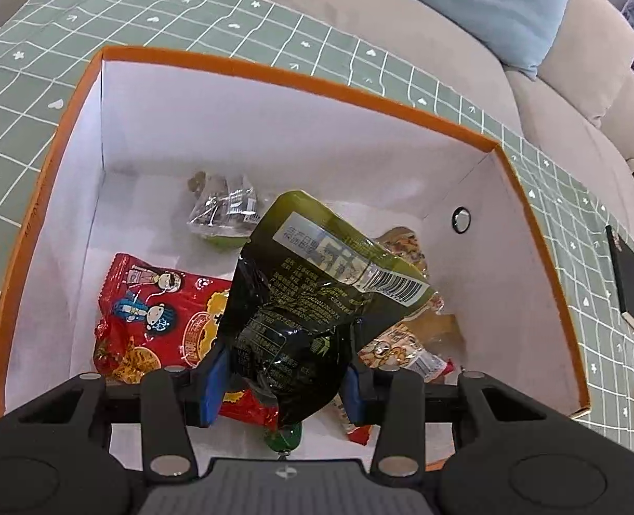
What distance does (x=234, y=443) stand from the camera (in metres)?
0.208

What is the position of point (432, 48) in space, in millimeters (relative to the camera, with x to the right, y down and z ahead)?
(222, -386, 626)

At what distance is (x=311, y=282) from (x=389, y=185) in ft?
0.659

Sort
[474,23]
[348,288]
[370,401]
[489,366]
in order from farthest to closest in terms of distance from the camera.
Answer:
1. [474,23]
2. [489,366]
3. [348,288]
4. [370,401]

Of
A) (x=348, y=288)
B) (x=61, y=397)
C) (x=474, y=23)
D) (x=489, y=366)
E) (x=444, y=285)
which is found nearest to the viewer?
(x=61, y=397)

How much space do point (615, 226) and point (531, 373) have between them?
0.654 metres

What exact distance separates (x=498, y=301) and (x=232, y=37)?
1.359 ft

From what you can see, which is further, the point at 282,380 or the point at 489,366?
the point at 489,366

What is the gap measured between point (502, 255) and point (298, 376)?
0.670 feet

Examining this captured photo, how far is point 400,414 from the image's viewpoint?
79 millimetres

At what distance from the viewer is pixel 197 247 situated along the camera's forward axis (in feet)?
0.856

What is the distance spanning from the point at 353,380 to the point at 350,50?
1.709 feet

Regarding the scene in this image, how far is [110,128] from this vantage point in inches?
8.70

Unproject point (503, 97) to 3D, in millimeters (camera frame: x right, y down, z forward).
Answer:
(379, -317, 667)

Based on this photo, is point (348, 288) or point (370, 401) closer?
point (370, 401)

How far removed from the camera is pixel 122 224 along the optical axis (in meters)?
0.245

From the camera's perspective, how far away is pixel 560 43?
2.632 feet

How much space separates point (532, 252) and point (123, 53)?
28.9cm

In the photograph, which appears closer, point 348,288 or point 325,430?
point 348,288

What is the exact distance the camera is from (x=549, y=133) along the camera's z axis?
689mm

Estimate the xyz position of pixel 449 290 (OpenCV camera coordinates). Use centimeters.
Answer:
(11.5, 2.8, 32.2)

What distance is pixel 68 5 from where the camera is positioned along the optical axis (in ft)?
1.131

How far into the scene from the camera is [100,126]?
214mm
